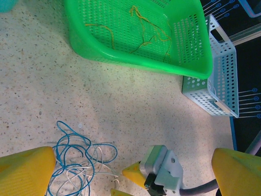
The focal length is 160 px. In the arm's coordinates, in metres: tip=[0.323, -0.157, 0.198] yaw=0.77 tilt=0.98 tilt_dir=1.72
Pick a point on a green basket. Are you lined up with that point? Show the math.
Green basket: pixel (122, 57)
Going straight down, the gripper lands at: (50, 147)
Gap right in the image ≈ 0.054 m
Gap up in the image ≈ 0.122 m
Image right, in the arm's axes = (cos(yaw), sin(yaw)) = (cos(0.77), sin(0.77)) = (0.718, 0.696)
Image up, in the arm's axes = (-sin(yaw), cos(yaw)) = (-0.696, 0.718)
Move = gap right * image right + gap up * image up = 0.054 * (0.718, 0.696) + 0.122 * (-0.696, 0.718) = (-0.046, 0.125) m
Target = tip + move = (0.323, -0.157) + (-0.046, 0.125) = (0.277, -0.032) m
Length of the move = sqrt((-0.046)^2 + 0.125^2) = 0.133 m
Lined up (within 0.02 m)? 0.133 >= 0.02, so no
